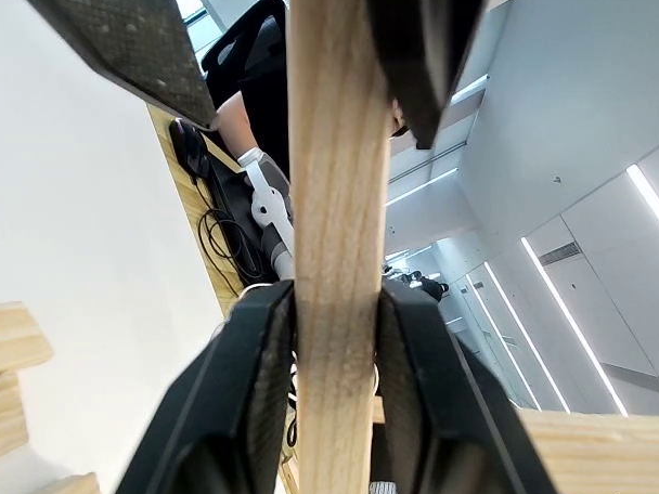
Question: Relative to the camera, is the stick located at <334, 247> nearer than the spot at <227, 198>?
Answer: yes

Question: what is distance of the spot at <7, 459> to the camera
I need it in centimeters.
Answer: about 15.7 cm

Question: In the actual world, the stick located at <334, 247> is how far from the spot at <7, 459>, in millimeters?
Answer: about 210 mm

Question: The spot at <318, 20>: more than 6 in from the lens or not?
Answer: no

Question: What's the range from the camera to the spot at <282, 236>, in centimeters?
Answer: about 58.1 cm

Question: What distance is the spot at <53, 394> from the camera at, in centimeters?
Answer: about 19.5 cm

